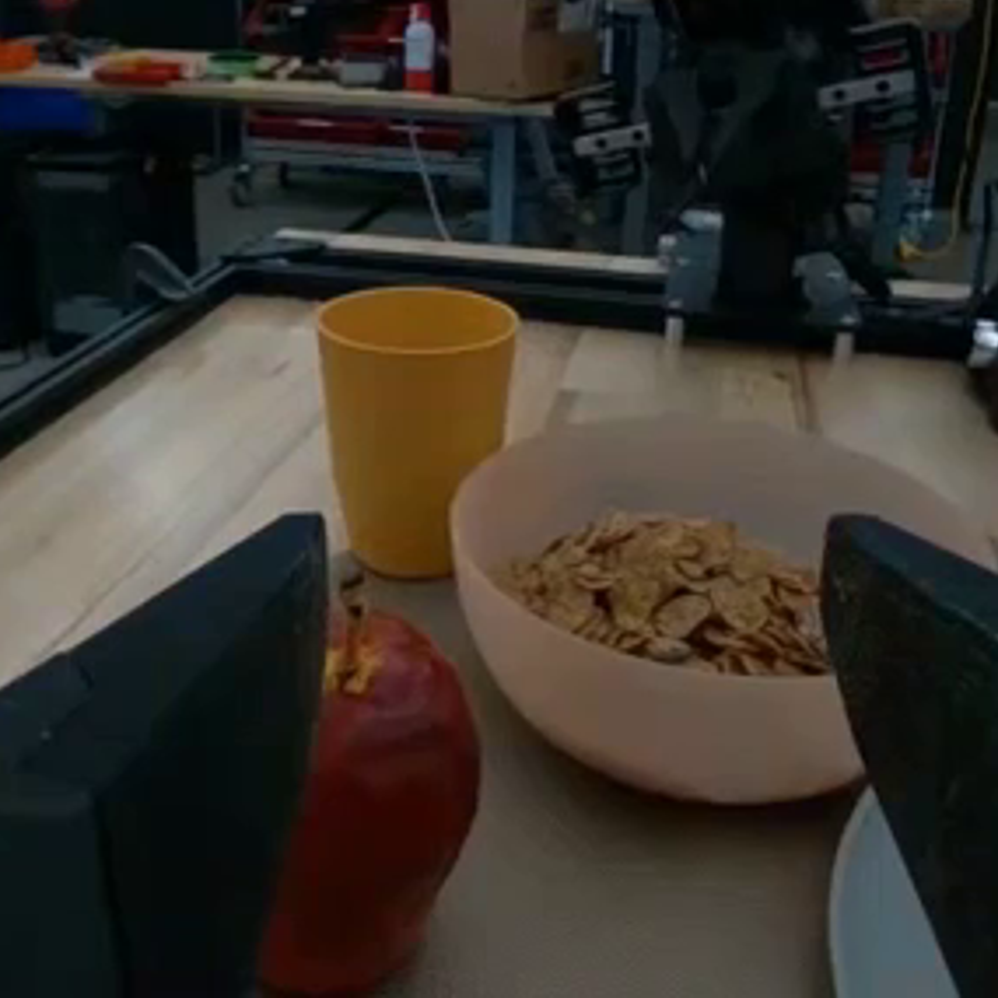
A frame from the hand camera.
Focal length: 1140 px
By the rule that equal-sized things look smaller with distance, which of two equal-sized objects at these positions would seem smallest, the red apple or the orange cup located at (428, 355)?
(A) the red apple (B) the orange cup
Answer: B
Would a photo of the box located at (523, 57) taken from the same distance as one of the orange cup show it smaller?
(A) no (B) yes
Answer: A
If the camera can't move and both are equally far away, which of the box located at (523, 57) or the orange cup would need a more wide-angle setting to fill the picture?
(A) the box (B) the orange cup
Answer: A
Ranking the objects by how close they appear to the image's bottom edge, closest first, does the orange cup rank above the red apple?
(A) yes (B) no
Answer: B
